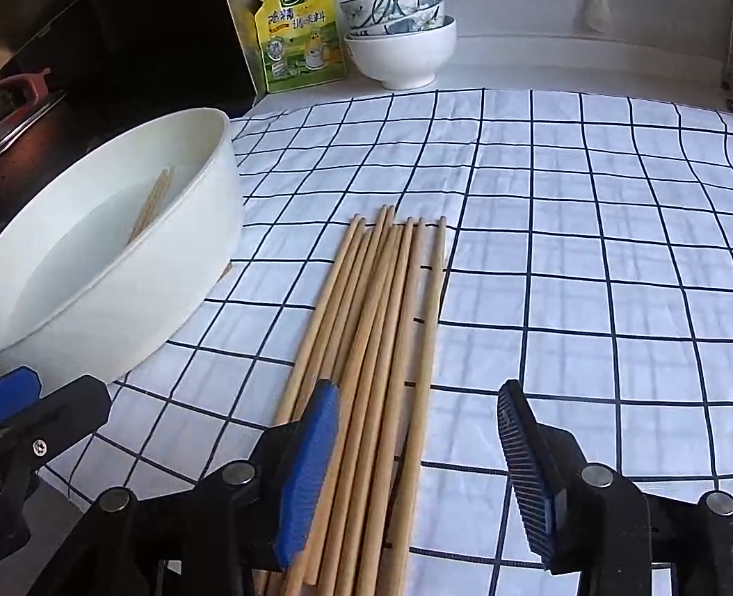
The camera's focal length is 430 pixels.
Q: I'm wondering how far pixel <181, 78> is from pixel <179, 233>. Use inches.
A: 19.1 inches
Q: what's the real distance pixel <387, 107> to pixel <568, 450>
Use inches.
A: 15.5 inches
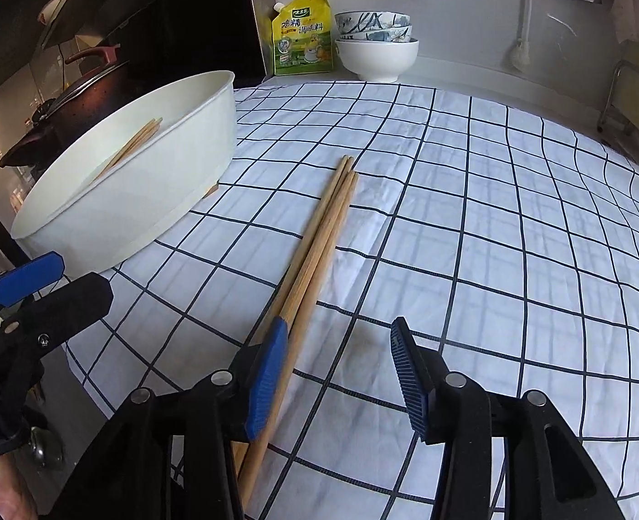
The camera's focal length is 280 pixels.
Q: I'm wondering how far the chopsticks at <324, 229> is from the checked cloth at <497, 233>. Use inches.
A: 4.6 inches
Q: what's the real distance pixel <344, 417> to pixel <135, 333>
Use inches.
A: 5.4 inches
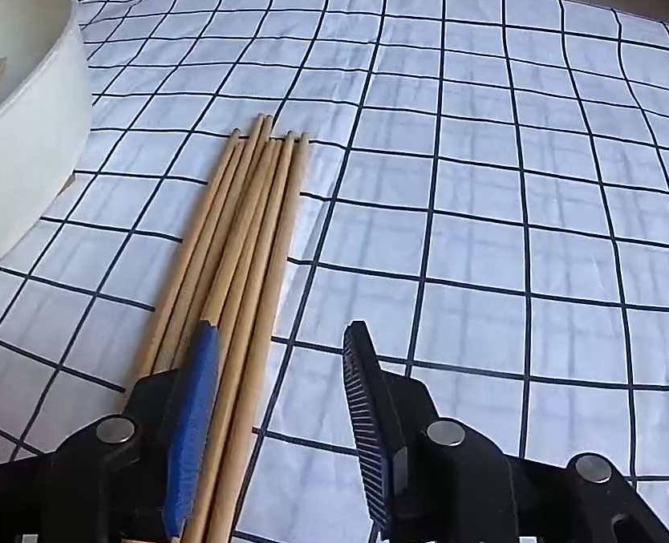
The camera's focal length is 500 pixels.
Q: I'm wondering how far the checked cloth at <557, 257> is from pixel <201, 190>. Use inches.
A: 7.0 inches
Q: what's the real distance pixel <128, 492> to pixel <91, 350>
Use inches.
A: 5.6 inches
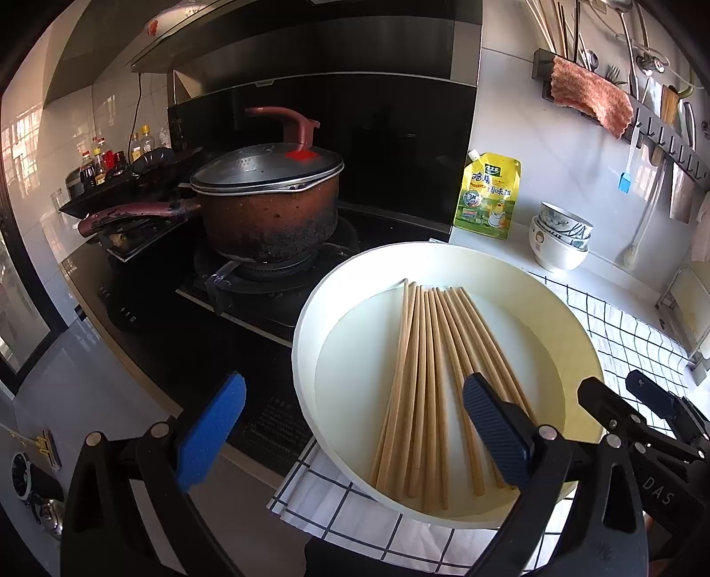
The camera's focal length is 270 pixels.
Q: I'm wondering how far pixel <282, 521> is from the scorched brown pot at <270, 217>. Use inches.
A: 10.8 inches
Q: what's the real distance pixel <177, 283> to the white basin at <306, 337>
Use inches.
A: 11.2 inches
